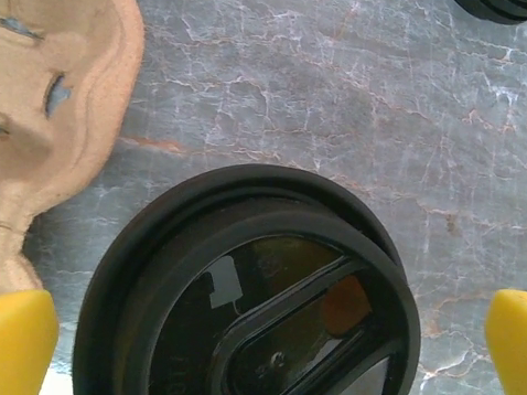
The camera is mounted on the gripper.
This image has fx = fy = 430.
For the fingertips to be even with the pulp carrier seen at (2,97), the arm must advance 0.11m.
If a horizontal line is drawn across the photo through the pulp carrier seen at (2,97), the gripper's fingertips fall below it.
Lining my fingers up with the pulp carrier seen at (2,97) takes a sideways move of 0.12m left.
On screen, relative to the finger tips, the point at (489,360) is lower.
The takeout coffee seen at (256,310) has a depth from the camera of 0.10m.
